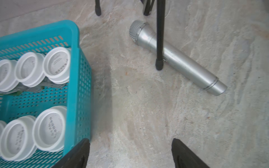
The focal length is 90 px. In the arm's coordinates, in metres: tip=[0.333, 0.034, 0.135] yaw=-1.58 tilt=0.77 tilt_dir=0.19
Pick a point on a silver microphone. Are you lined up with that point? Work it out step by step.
Silver microphone: pixel (174, 58)
Where the gripper would land if lowered straight down: (141, 129)
Gap right in the image ≈ 0.077 m
Gap up in the image ≈ 0.136 m
Image right, in the arm's axes = (cos(yaw), sin(yaw)) = (cos(-1.58), sin(-1.58)) = (-0.009, -1.000)
Image up, in the arm's axes = (-sin(yaw), cos(yaw)) = (1.000, -0.009)
Move = gap right × image right + gap up × image up = 0.077 × (-0.009, -1.000) + 0.136 × (1.000, -0.009) = (0.135, -0.078) m
Target = tip + move = (0.333, 0.034) + (0.135, -0.078) = (0.468, -0.044) m
Distance to move = √(0.135² + (-0.078)²) = 0.156 m
Lined up (within 0.02 m)? 0.156 ≥ 0.02, so no
